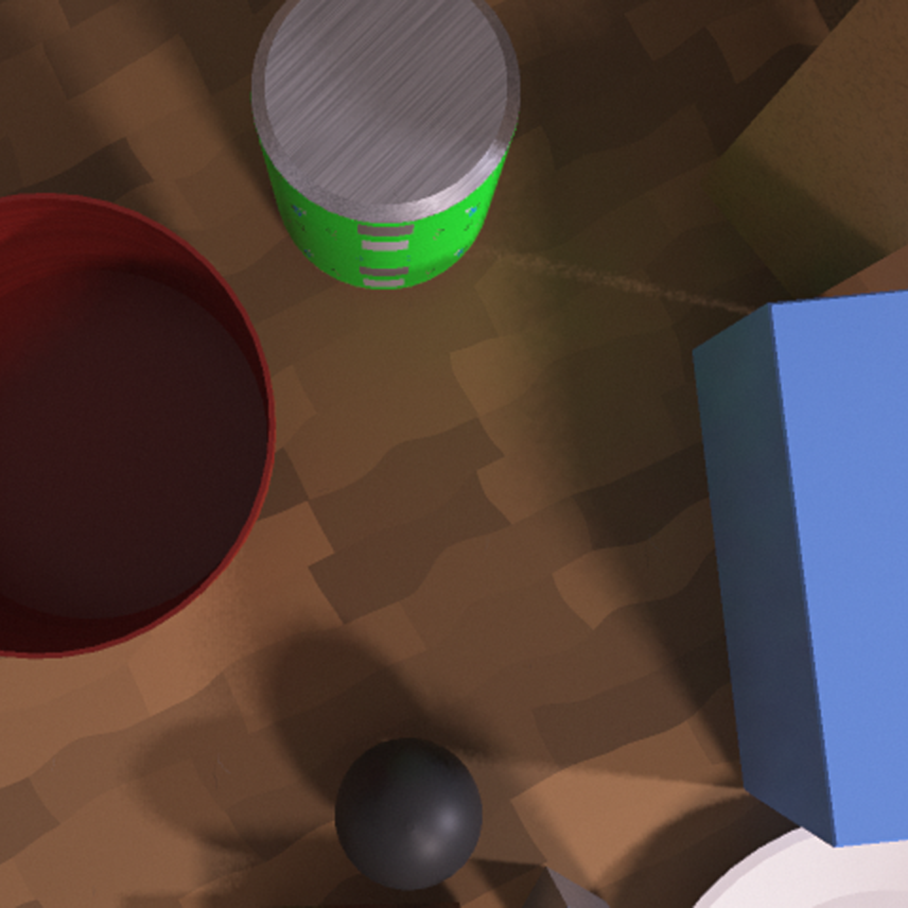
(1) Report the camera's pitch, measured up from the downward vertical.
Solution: 5 degrees
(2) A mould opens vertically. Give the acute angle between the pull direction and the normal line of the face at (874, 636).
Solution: 0 degrees
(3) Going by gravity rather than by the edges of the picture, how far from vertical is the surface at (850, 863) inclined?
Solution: 62 degrees
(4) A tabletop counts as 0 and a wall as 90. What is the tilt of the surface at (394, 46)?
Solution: 0 degrees
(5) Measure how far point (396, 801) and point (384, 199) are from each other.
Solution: 0.183 meters
